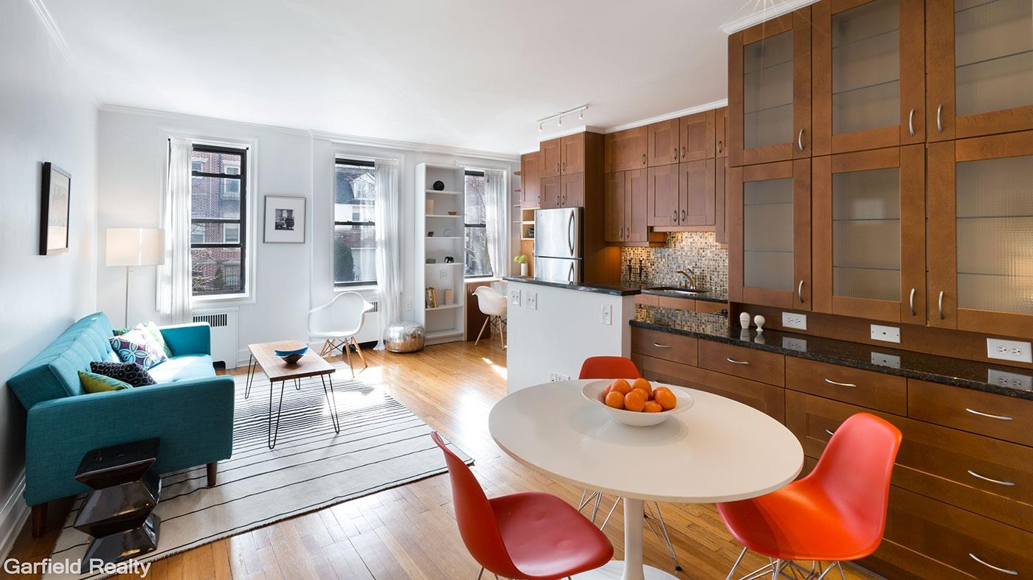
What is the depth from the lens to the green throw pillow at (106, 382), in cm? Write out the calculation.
Edges: (80, 384), (129, 384)
Real size across the line of sight ≈ 26.5 cm
Size in the image = 129 − 80 = 49 px
Focal length ≈ 480 px
Distance = focal length × real size / size in the image = 480 × 26.5 / 49 = 259.6 cm
